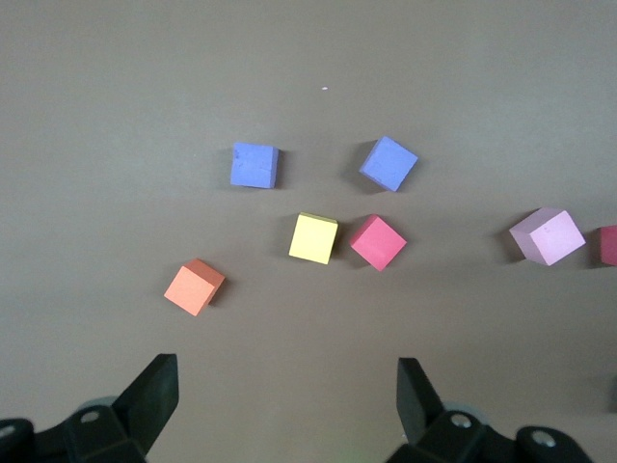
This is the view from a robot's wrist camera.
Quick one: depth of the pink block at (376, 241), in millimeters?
Maybe 561 mm.
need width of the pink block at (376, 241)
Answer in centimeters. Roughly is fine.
Just about 7 cm.
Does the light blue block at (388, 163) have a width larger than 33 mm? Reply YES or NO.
YES
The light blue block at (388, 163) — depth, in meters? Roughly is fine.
Around 0.54 m.
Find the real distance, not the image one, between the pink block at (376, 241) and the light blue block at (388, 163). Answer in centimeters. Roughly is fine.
Approximately 12 cm.
